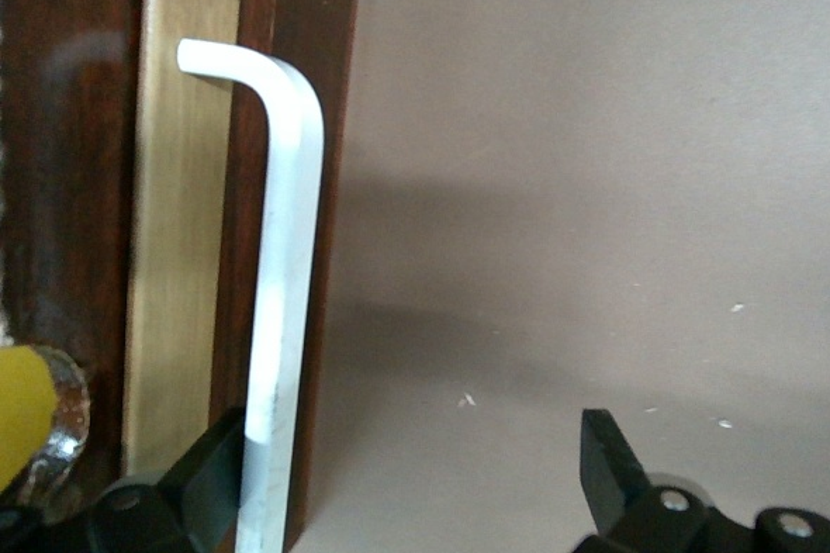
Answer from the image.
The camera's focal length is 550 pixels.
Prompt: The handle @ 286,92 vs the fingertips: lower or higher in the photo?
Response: Higher.

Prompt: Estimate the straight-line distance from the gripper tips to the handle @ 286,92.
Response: Around 106mm.

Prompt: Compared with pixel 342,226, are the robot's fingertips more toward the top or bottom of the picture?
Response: Bottom.

